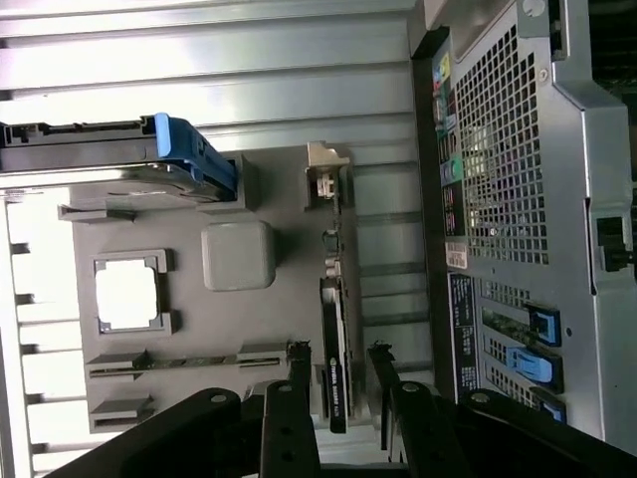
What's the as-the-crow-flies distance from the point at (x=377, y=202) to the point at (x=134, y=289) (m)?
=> 0.194 meters.
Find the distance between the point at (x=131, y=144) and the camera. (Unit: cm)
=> 15.1 centimeters.
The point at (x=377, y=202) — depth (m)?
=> 0.308 meters.
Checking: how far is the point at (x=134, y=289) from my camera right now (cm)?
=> 28.6 centimeters.
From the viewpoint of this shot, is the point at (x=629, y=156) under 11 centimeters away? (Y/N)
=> N.
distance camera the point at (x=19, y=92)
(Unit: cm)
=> 30.8 centimeters.
